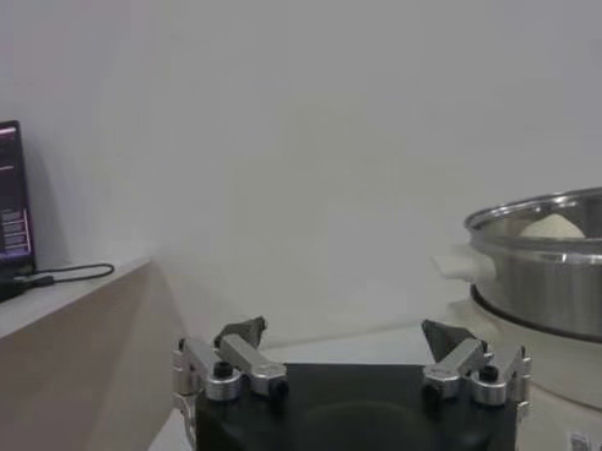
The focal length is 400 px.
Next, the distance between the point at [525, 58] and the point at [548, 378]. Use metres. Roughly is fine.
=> 0.53 metres or so.
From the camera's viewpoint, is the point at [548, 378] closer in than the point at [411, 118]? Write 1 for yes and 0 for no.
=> 1
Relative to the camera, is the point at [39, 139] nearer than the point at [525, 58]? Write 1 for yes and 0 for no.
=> 0
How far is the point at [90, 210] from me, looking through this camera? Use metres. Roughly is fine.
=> The camera is 0.73 metres from the point at [90, 210].
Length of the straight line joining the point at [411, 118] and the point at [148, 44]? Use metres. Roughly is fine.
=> Roughly 0.45 metres.
